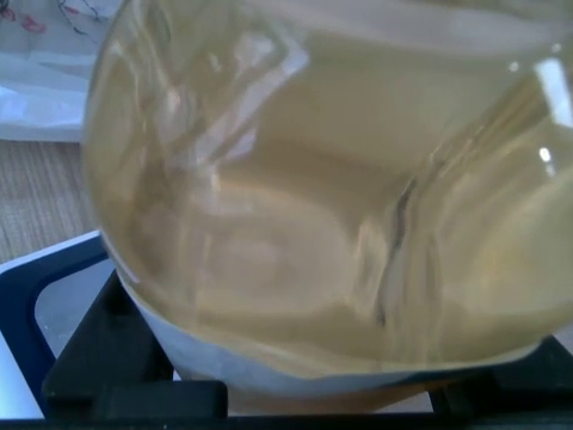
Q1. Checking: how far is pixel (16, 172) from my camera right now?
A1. 21.5 cm

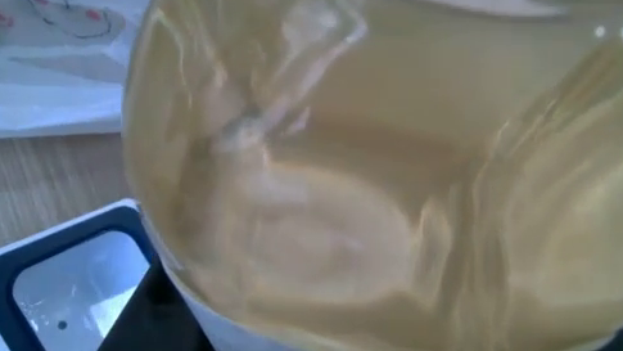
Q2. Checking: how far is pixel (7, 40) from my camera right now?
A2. 31.6 cm

